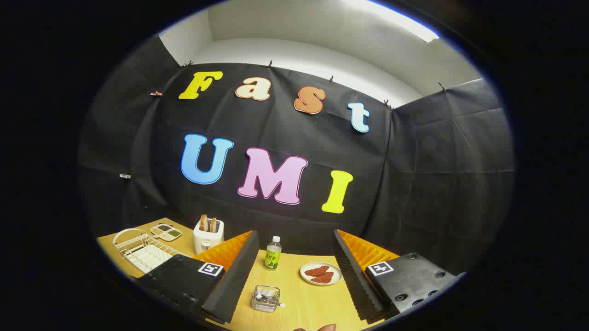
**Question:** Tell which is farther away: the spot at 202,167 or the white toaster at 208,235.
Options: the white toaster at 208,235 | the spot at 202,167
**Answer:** the spot at 202,167

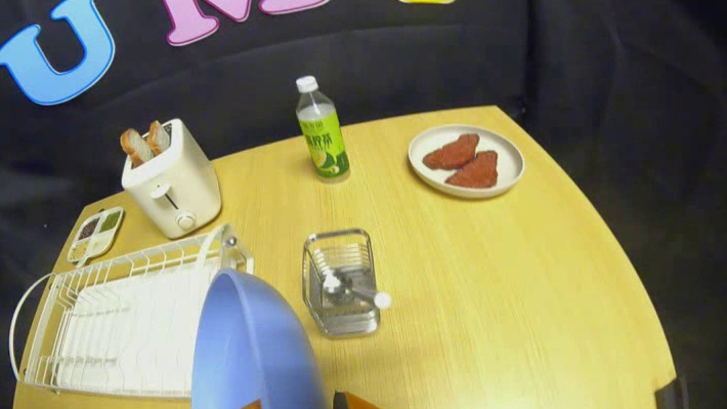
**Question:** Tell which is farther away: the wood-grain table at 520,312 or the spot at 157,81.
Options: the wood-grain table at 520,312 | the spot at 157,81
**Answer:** the spot at 157,81

